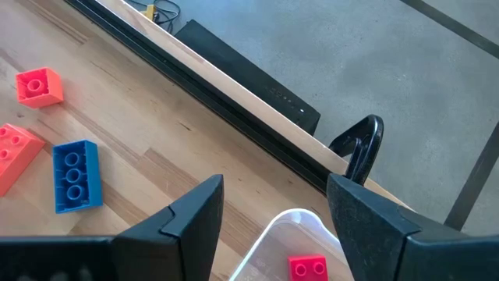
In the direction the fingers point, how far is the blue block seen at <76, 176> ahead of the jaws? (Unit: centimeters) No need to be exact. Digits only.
12

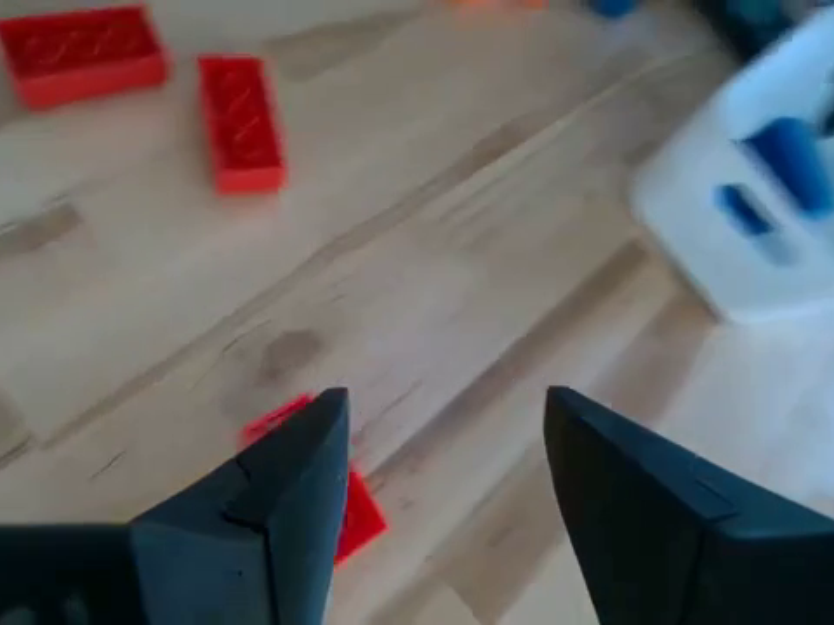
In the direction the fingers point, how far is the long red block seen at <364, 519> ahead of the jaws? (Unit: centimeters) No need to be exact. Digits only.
9

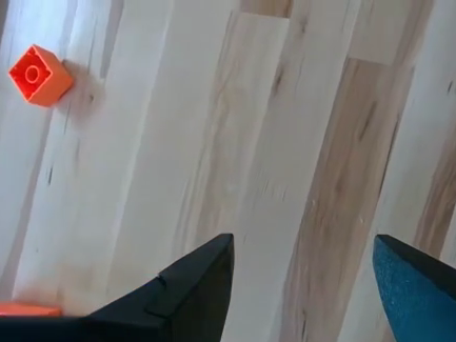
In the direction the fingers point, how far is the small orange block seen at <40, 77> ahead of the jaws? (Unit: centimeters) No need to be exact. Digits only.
17

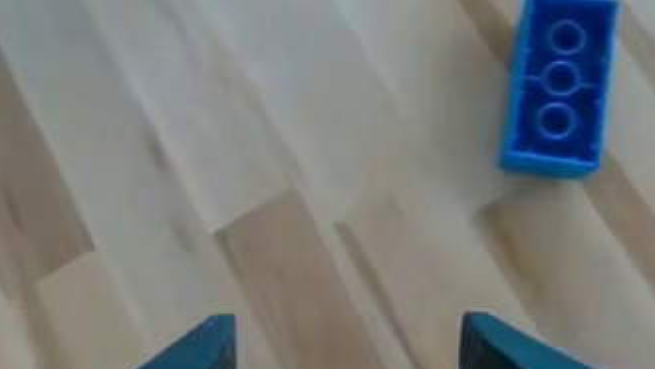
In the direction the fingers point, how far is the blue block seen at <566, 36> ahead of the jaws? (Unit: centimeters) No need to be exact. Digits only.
15

